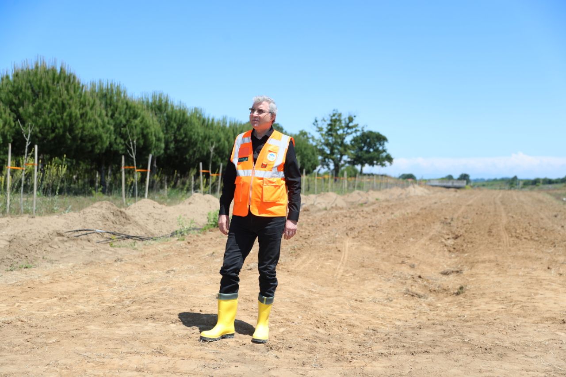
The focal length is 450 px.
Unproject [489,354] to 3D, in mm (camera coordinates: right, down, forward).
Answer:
(1839, 1479, 4012)

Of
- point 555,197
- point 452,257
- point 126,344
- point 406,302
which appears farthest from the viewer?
point 555,197

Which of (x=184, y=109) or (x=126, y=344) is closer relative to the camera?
(x=126, y=344)

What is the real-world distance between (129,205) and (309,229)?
6382mm

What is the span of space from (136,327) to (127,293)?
1.85 metres

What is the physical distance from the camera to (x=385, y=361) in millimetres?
3824

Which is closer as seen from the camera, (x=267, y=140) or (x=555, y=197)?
(x=267, y=140)

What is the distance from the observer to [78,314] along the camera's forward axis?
16.0ft

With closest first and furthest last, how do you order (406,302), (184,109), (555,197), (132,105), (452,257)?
(406,302)
(452,257)
(132,105)
(184,109)
(555,197)

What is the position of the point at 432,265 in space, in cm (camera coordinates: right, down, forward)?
(314, 162, 945)

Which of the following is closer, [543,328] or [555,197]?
[543,328]

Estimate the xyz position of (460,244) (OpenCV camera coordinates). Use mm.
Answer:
(4579, 1433, 11602)

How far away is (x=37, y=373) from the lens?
9.80ft

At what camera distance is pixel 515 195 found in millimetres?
45250

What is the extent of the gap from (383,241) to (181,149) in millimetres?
14698

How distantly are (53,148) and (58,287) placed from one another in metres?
12.0

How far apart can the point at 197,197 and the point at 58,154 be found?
5.63 m

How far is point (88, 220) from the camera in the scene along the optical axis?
34.2 ft

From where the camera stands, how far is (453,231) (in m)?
13.5

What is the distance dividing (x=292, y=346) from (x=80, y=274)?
4.41 metres

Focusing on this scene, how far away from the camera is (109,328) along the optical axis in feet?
13.6

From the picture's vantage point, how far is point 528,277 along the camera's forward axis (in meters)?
7.77

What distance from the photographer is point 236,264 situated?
12.9ft
